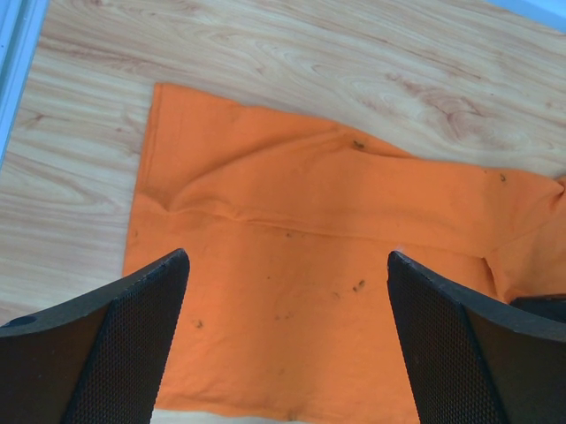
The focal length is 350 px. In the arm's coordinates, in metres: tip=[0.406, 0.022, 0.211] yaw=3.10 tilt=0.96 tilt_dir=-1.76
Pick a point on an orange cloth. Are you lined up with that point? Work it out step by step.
Orange cloth: at (287, 208)
Spot straight below the gripper: (248, 252)
Error right in the picture ≈ 0.039 m
Error up in the picture ≈ 0.045 m
Picture right, in the arm's axes = (cos(yaw), sin(yaw)) = (cos(3.10), sin(3.10)) = (-0.999, 0.042)
Picture up, in the arm's axes = (-sin(yaw), cos(yaw)) = (-0.042, -0.999)
Move = error right × picture right + error up × picture up = 0.039 × (-0.999, 0.042) + 0.045 × (-0.042, -0.999) = (-0.041, -0.043) m
Target = tip + move = (0.406, 0.022) + (-0.041, -0.043) = (0.365, -0.021) m
Length of the move = √((-0.041)² + (-0.043)²) = 0.059 m
Lined up (within 0.02 m)? 0.059 ≥ 0.02, so no
